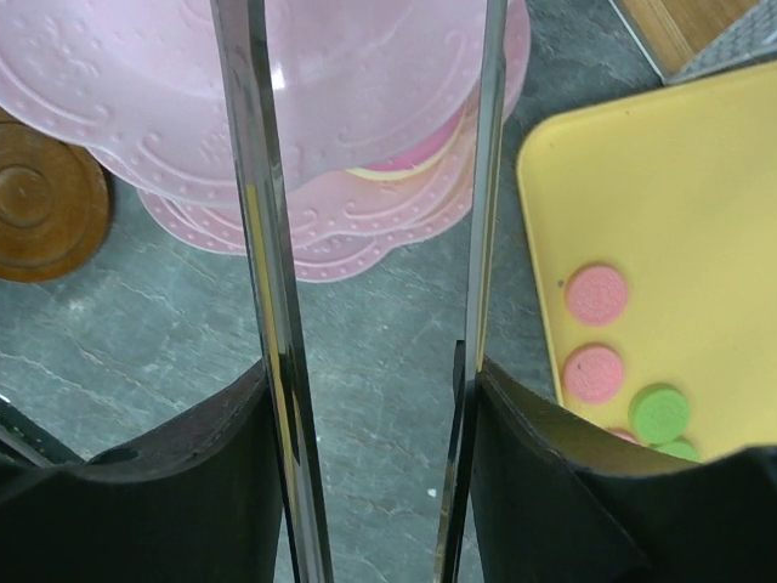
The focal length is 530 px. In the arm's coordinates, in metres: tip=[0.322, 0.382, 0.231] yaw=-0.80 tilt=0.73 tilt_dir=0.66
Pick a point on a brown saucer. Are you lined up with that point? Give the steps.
Brown saucer: pixel (15, 185)
Where the gripper would land if lowered vertically: (349, 274)
Error right in the image ≈ -0.207 m
Error up in the image ≈ 0.059 m
Image right, in the arm's axes = (cos(yaw), sin(yaw)) = (cos(-0.80), sin(-0.80)) = (0.697, -0.717)
Image up, in the arm's axes = (-sin(yaw), cos(yaw)) = (0.717, 0.697)
Move = error right × image right + error up × image up = -0.207 × (0.697, -0.717) + 0.059 × (0.717, 0.697) = (-0.102, 0.190) m
Goal = tip + move = (0.322, 0.382) + (-0.102, 0.190) = (0.220, 0.572) m
Distance to move = √((-0.102)² + 0.190²) = 0.216 m
Lined up (within 0.02 m)? 0.216 ≥ 0.02, so no
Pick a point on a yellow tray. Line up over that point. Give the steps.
Yellow tray: pixel (675, 181)
Where the gripper would land if lowered vertically: (349, 274)
Error right in the image ≈ 0.228 m
Error up in the image ≈ 0.058 m
Image right, in the arm's axes = (cos(yaw), sin(yaw)) = (cos(-0.80), sin(-0.80)) = (0.697, -0.717)
Image up, in the arm's axes = (-sin(yaw), cos(yaw)) = (0.717, 0.697)
Move = error right × image right + error up × image up = 0.228 × (0.697, -0.717) + 0.058 × (0.717, 0.697) = (0.201, -0.123) m
Goal = tip + move = (0.322, 0.382) + (0.201, -0.123) = (0.523, 0.259) m
Distance to move = √(0.201² + (-0.123)²) = 0.236 m
Lined up before moving (within 0.02 m)? 0.236 ≥ 0.02, so no
